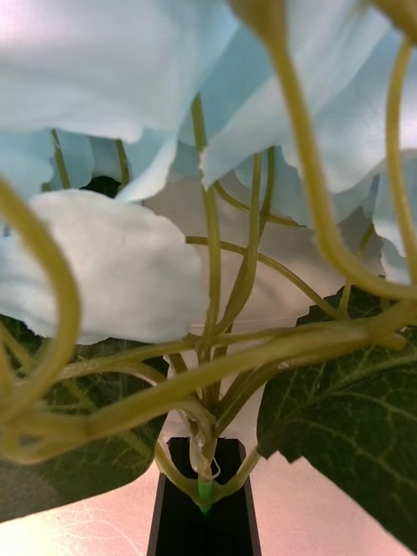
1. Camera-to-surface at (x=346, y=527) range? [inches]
4.8 inches
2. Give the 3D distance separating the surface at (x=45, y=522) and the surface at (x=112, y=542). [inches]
1.0 inches
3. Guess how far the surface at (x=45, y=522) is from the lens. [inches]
4.6 inches
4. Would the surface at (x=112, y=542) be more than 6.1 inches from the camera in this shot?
No
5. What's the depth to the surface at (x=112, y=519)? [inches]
4.6 inches
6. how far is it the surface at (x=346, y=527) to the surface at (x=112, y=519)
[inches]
3.3 inches
